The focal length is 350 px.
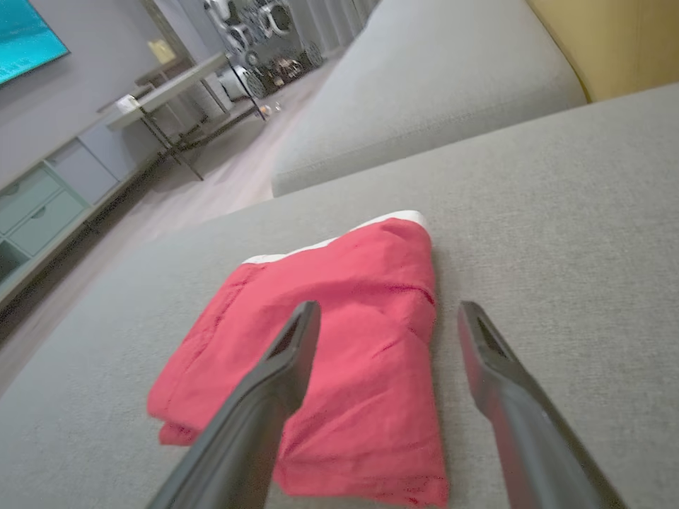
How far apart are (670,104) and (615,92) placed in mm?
202

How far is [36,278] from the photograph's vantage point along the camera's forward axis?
233.8 cm

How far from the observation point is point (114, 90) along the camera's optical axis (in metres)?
2.816

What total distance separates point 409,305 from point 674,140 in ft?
0.796

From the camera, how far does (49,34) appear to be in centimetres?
240.8

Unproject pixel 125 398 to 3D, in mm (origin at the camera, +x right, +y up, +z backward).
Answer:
(-186, -126, -315)

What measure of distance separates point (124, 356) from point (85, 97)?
2.940 metres

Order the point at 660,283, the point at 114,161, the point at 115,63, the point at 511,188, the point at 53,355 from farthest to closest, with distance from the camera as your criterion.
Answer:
1. the point at 115,63
2. the point at 114,161
3. the point at 53,355
4. the point at 511,188
5. the point at 660,283

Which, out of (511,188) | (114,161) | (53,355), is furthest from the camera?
(114,161)

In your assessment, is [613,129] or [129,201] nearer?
[613,129]

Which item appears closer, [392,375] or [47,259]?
[392,375]

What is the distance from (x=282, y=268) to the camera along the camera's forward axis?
249 mm

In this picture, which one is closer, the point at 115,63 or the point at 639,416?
the point at 639,416

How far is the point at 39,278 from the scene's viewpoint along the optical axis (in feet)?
7.515

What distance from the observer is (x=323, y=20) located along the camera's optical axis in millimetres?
3356

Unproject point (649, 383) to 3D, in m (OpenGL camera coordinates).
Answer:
(0.139, -0.058, -0.134)

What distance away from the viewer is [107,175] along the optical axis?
91.44 inches

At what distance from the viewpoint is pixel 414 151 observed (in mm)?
571

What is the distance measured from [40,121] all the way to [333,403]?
2934 mm

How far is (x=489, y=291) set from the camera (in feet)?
0.679

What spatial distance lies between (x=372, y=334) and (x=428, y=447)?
0.193 feet

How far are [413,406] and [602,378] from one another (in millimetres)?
91

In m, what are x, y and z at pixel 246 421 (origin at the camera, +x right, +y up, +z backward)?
(-0.018, -0.033, -0.069)
